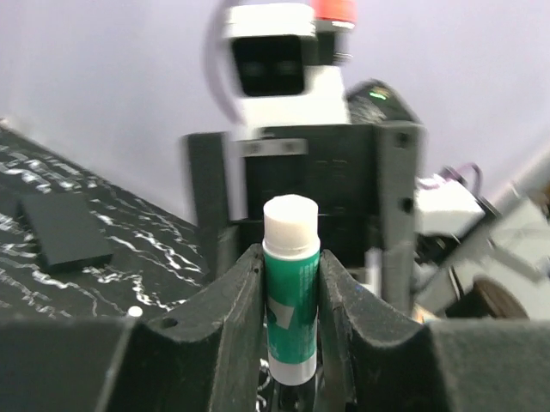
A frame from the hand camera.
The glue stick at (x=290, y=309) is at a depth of 12.6 centimeters.
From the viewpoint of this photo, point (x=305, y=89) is 21.2 centimeters away.
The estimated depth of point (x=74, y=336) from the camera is 3.4 centimeters.
